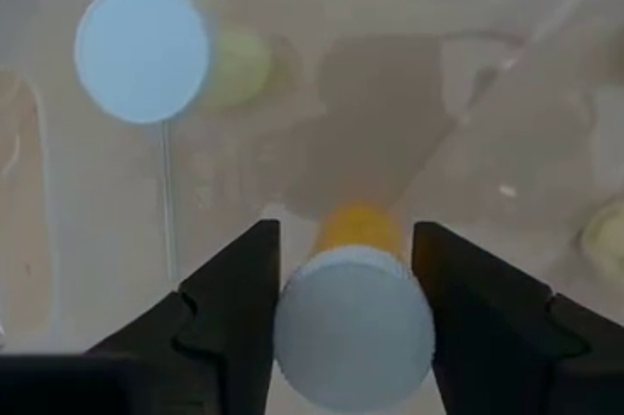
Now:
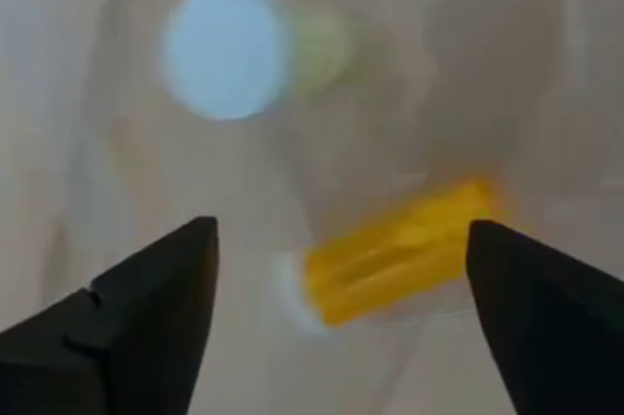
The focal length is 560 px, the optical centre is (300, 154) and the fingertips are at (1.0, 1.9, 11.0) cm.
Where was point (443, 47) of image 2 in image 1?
[338, 90]
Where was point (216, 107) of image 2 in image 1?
[125, 109]
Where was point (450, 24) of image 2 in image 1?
[353, 74]
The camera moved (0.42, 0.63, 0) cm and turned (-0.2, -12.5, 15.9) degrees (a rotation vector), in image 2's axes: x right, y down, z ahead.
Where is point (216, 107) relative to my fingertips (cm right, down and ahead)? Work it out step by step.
In image 1: (125, 109)
Lens distortion: small
Corrected for the turn = (125, 109) rotated by (0.2, 12.5, -15.9) degrees = (245, 140)
Parallax in y = 140 − 107 = 33 px
Pixels from centre = 140 − 154 = -14 px
Depth = (focal length × move down − pixels from centre × move ahead) ÷ parallax = (560 × 0.63 − (-14) × 0) ÷ 33 = (352.8 − 0) ÷ 33 = 352.8 ÷ 33 = 10.7 cm
Right of the camera = (x − centre x) × depth ÷ focal length = (216 − 300) × 10.7 ÷ 560 = -1.6 cm
Down from the camera = (y − centre y) × depth ÷ focal length = (107 − 154) × 10.7 ÷ 560 = -0.9 cm
From the fingertips = (right, down, depth) − fingertips = (-1.6, -0.9, 10.7) − (1.0, 1.9, 11.0) = (-2.6, -2.8, -0.3) cm
Would the fingertips close on that exact spot? no
